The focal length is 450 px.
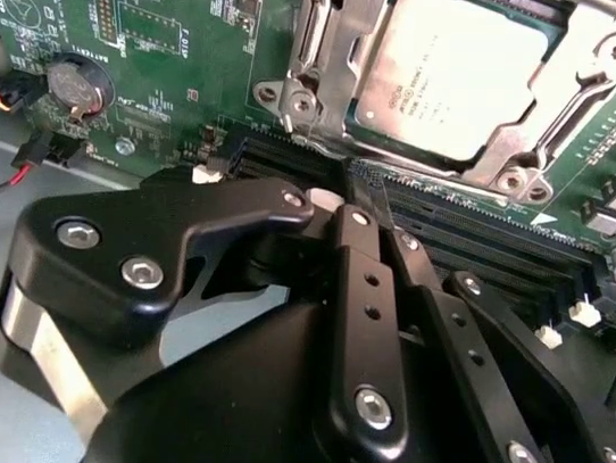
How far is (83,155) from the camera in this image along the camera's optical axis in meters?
0.188

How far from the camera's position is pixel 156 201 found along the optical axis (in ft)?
0.292

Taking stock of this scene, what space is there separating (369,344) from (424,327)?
0.025 m

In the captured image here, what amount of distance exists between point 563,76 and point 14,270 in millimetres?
126

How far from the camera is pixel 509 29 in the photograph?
0.103 meters

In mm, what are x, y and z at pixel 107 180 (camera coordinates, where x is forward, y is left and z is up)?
(190, 84, 22)

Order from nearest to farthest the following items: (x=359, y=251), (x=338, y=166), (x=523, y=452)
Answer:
(x=523, y=452) → (x=359, y=251) → (x=338, y=166)

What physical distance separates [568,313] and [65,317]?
0.162 meters

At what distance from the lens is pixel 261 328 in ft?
0.257

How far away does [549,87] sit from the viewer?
0.112 metres

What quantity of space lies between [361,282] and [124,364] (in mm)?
45

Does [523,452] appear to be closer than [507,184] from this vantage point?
Yes

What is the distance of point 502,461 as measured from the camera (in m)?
0.063

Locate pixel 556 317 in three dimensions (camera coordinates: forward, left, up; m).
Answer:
(0.167, -0.094, -0.033)

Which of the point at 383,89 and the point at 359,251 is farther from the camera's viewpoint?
the point at 383,89

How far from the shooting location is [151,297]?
0.070 metres

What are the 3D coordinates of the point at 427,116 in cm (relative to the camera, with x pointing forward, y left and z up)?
(12.6, -3.4, 3.3)

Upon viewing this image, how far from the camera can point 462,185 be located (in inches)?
5.79

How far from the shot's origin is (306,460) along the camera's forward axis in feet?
0.197

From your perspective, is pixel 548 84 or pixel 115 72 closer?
pixel 548 84

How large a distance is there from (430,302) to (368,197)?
1.93 inches

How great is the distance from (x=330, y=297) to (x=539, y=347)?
0.052 m

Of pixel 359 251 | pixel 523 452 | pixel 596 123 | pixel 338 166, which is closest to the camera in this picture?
pixel 523 452
